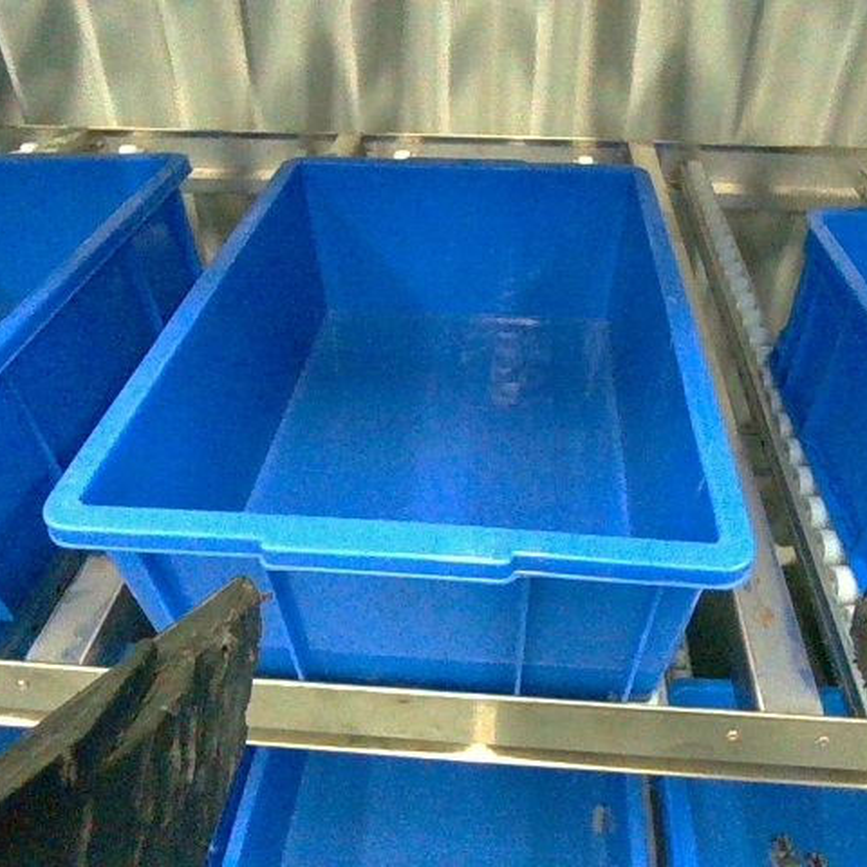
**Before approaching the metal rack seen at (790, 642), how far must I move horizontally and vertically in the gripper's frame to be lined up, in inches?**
Right 7.5 in and down 10.9 in

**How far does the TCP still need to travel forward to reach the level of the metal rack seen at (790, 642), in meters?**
Around 0.263 m

